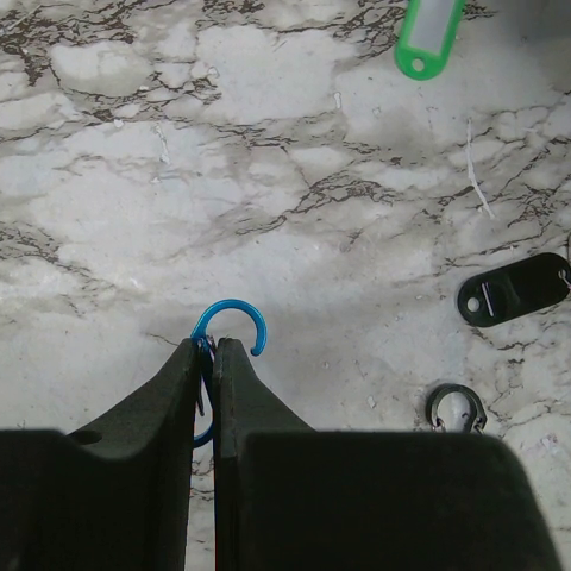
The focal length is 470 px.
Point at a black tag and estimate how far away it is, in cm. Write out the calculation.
Position in the image: (513, 289)
Edge pixels: (507, 265), (524, 316)
Apparent size = √((524 − 507)² + (316 − 265)²) = 54 px
True size ≈ 2.2 cm
Depth = focal length × true size / apparent size = 470 × 2.2 / 54 = 19.1 cm
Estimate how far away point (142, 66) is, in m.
0.187
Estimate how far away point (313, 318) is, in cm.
18.8
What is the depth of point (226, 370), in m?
0.111
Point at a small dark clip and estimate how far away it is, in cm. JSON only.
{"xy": [456, 408], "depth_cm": 18.9}
